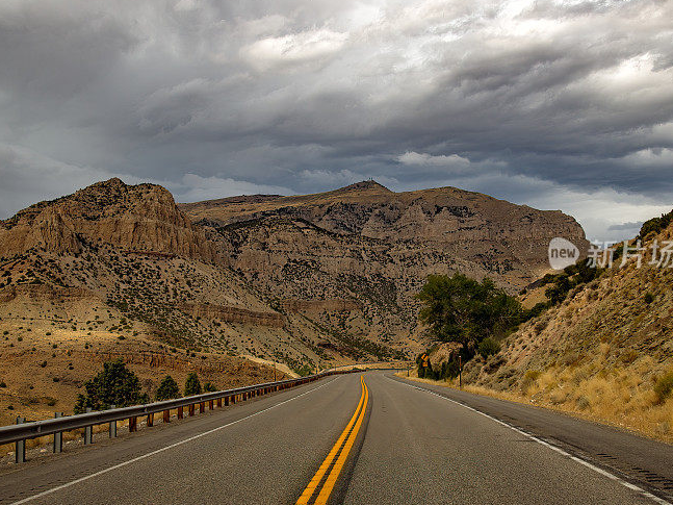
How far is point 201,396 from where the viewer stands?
840 inches

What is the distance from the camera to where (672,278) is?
75.1ft

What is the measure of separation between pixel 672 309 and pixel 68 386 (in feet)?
170

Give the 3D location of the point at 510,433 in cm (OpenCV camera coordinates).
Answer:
(388, 404, 1184)

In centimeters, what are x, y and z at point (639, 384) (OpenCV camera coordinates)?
(961, 420, 1667)

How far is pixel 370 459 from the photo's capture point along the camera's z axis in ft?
29.2

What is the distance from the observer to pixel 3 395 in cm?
4300

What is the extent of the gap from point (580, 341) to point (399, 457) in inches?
818

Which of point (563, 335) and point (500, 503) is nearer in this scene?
point (500, 503)

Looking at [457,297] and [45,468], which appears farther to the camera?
[457,297]

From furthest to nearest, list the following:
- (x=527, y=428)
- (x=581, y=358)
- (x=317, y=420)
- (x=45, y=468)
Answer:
(x=581, y=358) > (x=317, y=420) > (x=527, y=428) > (x=45, y=468)

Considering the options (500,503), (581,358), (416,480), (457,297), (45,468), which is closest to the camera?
(500,503)

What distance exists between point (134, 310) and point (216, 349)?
13.4 metres

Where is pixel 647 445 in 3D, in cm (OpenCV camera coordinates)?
(608, 376, 1026)

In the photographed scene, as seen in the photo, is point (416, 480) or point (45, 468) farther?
point (45, 468)

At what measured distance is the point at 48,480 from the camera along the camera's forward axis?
27.6 ft

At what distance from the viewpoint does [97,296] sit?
79229 mm

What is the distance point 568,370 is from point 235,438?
1754cm

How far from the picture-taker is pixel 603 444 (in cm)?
1022

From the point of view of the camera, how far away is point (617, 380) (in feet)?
59.6

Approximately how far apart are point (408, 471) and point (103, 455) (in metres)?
6.33

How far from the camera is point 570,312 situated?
32.2 m

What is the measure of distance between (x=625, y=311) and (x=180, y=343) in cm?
5887
